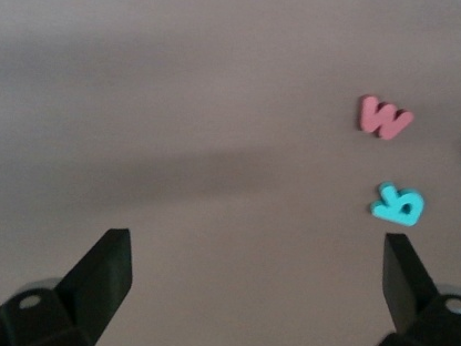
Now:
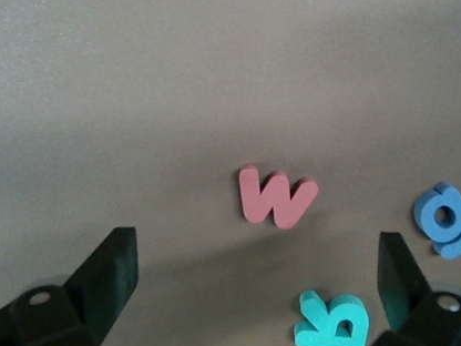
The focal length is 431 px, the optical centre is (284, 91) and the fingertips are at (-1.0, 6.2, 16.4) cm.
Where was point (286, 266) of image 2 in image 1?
[378, 164]
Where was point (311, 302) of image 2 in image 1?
[388, 189]
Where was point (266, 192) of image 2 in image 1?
[379, 114]
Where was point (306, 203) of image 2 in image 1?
[402, 125]
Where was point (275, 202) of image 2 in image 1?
[383, 121]
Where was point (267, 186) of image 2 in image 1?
[380, 110]
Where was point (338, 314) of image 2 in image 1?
[404, 199]
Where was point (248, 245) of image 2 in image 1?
[357, 146]
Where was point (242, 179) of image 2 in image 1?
[365, 103]
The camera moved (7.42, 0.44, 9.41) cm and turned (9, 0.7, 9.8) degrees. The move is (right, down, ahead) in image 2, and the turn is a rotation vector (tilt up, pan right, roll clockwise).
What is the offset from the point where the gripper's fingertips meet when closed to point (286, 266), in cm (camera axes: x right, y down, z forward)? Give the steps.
Match in image 1: (378, 164)
Lens distortion: small
With the camera's turn undone = (378, 164) rotated by (-9, -0.7, -9.8) degrees = (393, 218)
Shift in x = 393 − 286 = 107 px
Pixels from centre = 393 − 284 = 109 px
Depth = (focal length × move right − pixels from centre × move ahead) / shift = (431 × 7.42 − 109 × 9.41) / 107 = (3198.02 − 1025.69) / 107 = 2172.33 / 107 = 20.3 cm
Right of the camera = (x − centre x) × depth / focal length = (286 − 284) × 20.3 / 431 = 0.1 cm
Down from the camera = (y − centre y) × depth / focal length = (266 − 91) × 20.3 / 431 = 8.2 cm
Offset = (right, down, depth) − fingertips = (0.1, 8.2, 20.3) − (-1.0, 6.2, 16.4) = (1.1, 2.0, 3.9) cm
If I closed now, would that point be between the fingertips? no
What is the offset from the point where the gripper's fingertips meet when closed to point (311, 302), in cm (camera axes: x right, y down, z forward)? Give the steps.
Match in image 1: (388, 189)
Lens distortion: small
With the camera's turn undone = (388, 189) rotated by (-9, -0.7, -9.8) degrees = (409, 243)
Shift in x = 409 − 311 = 98 px
Pixels from centre = 409 − 284 = 125 px
Depth = (focal length × move right − pixels from centre × move ahead) / shift = (431 × 7.42 − 125 × 9.41) / 98 = (3198.02 − 1176.25) / 98 = 2021.77 / 98 = 20.6 cm
Right of the camera = (x − centre x) × depth / focal length = (311 − 284) × 20.6 / 431 = 1.3 cm
Down from the camera = (y − centre y) × depth / focal length = (302 − 91) × 20.6 / 431 = 10.1 cm
Offset = (right, down, depth) − fingertips = (1.3, 10.1, 20.6) − (-1.0, 6.2, 16.4) = (2.3, 3.9, 4.2) cm
If I closed now, would that point be between the fingertips? no
